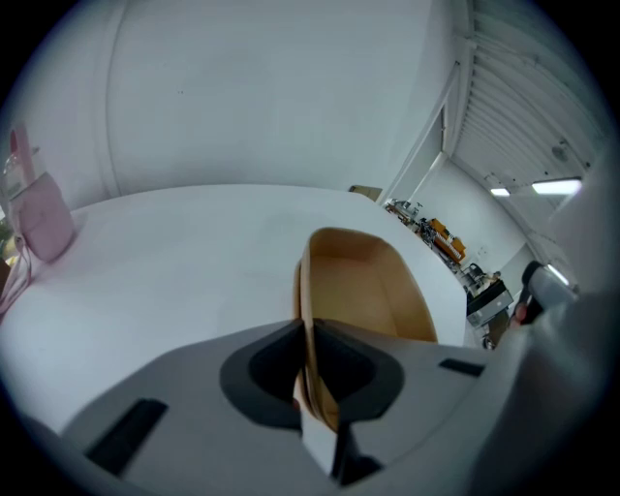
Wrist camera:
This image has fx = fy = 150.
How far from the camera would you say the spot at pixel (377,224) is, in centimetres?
approximately 44.4cm
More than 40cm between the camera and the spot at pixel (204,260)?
no
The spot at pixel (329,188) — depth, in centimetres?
approximately 74.9cm
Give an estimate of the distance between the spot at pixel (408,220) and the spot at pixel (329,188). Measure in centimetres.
approximately 158.6cm
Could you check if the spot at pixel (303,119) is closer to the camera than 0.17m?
no
